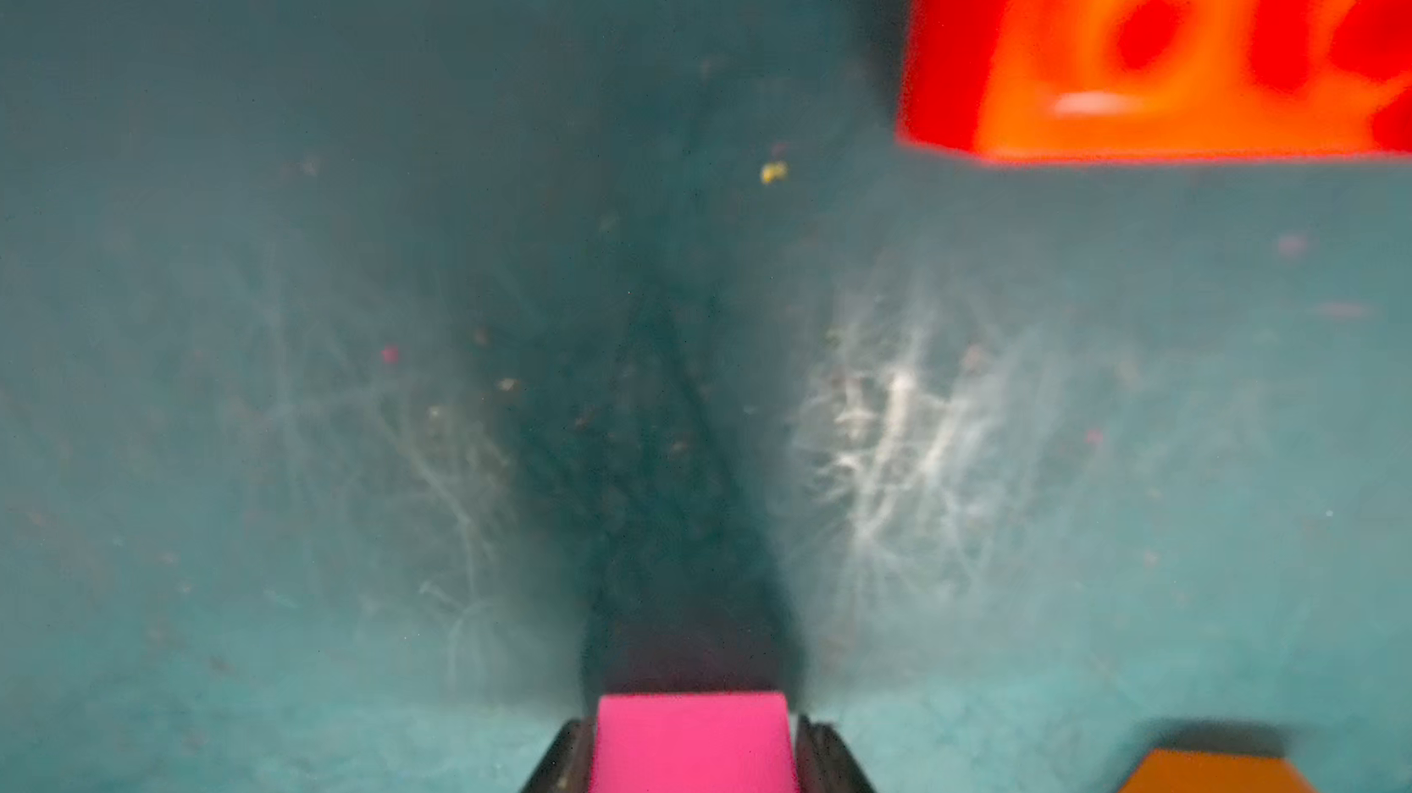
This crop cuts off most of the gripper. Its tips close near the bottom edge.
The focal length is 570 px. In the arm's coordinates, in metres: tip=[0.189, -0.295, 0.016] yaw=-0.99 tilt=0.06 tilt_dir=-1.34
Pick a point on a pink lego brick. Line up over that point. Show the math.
Pink lego brick: at (693, 779)
Going straight down, the gripper lands at: (701, 756)
Error right in the picture ≈ -0.001 m
Error up in the picture ≈ 0.007 m, after correcting for the viewing angle (in raw pixels, the point is below the landing spot)
Picture right, in the arm's axes = (cos(yaw), sin(yaw)) = (cos(-0.99), sin(-0.99)) = (0.549, -0.836)
Picture up, in the arm's axes = (-sin(yaw), cos(yaw)) = (0.836, 0.549)
Move = error right × picture right + error up × picture up = -0.001 × (0.549, -0.836) + 0.007 × (0.836, 0.549) = (0.005, 0.005) m
Target = tip + move = (0.189, -0.295) + (0.005, 0.005) = (0.194, -0.290) m
Length of the move = √(0.005² + 0.005²) = 0.007 m
Lined up already (within 0.02 m)? 0.007 < 0.02, so yes
